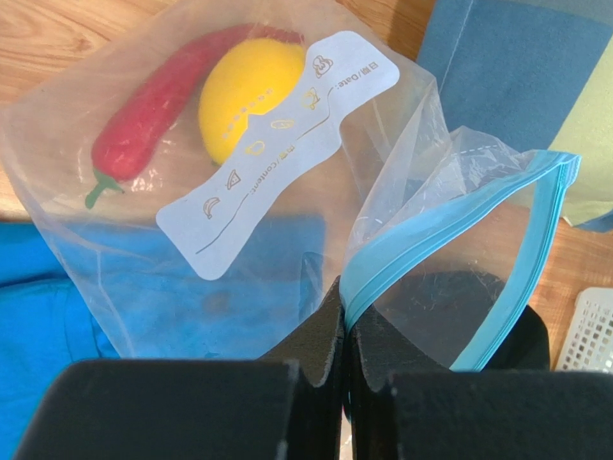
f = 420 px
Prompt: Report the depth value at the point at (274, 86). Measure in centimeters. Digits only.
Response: 25.4

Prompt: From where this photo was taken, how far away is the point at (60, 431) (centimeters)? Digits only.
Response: 3.2

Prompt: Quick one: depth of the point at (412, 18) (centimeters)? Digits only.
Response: 33.4

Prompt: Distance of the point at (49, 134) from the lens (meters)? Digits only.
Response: 0.263

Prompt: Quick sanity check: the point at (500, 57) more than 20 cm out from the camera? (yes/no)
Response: yes

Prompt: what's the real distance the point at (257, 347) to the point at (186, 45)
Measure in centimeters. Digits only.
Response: 21.9

